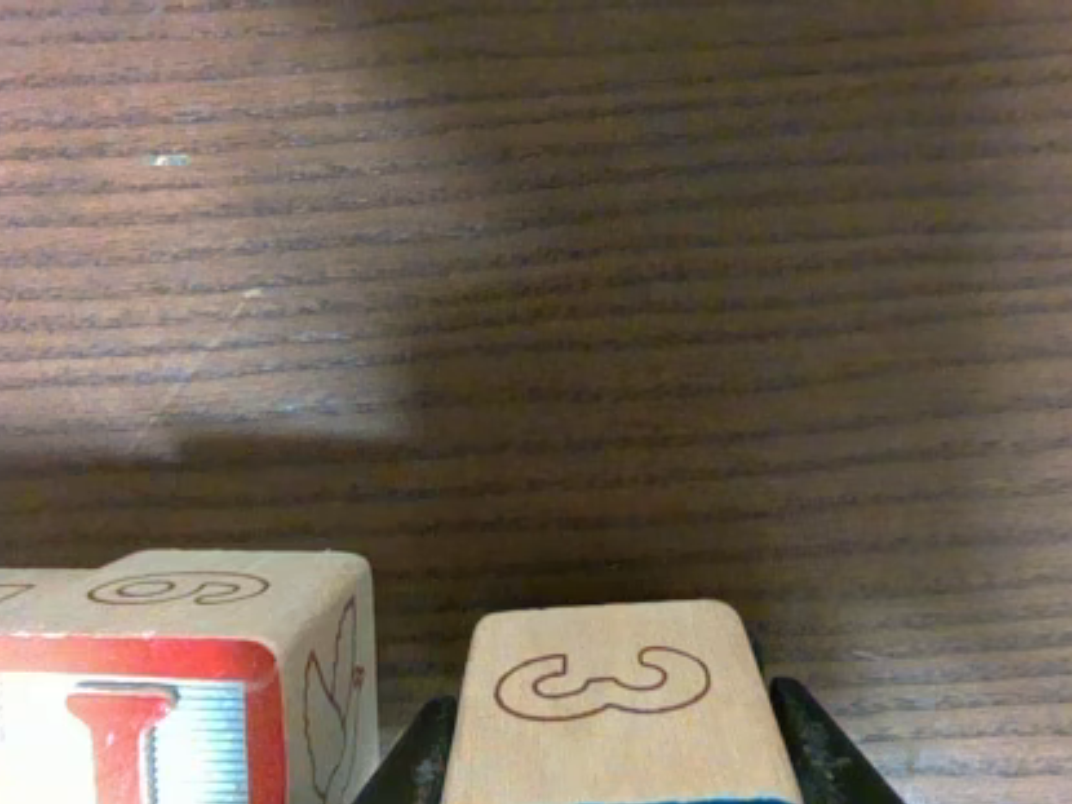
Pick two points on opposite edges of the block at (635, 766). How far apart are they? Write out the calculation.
Actual size ≈ 2.9 cm
Endpoints: (450, 766), (789, 766)
Size in the image = 789 - 450 = 339 px
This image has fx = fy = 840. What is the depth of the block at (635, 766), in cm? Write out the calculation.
Depth = focal length × actual size / size in the image = 840 × 2.9 / 339 = 7.2 cm
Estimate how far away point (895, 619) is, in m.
0.104
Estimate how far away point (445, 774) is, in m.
0.076
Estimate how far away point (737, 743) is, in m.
0.073
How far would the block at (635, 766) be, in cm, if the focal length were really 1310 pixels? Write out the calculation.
Depth = focal length × actual size / size in the image = 1310 × 2.9 / 339 = 11.2 cm
